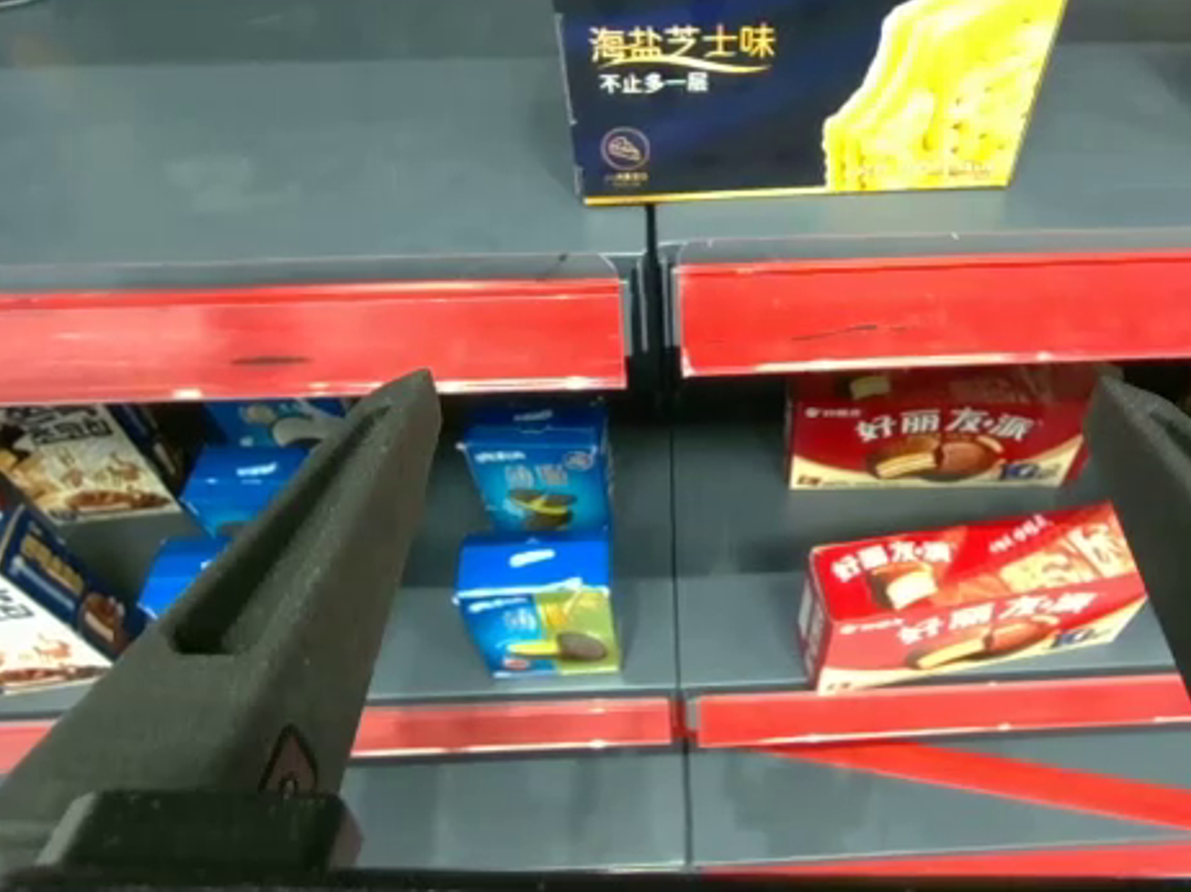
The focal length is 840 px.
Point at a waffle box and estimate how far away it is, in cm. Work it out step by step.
Pixel: (772, 78)
Opposite edges: (565, 83), (1040, 83)
Apparent size = 1040 - 565 = 475 px
Actual size ≈ 14.1 cm
Distance = focal length · actual size / apparent size = 840 · 14.1 / 475 = 24.9 cm
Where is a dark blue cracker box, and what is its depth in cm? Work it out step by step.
Pixel: (537, 444)
Opposite edges: (473, 469), (609, 469)
Apparent size = 609 - 473 = 136 px
Actual size ≈ 9.0 cm
Distance = focal length · actual size / apparent size = 840 · 9.0 / 136 = 55.6 cm
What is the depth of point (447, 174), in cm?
29.0
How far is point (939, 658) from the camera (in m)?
0.547
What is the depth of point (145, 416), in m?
0.582
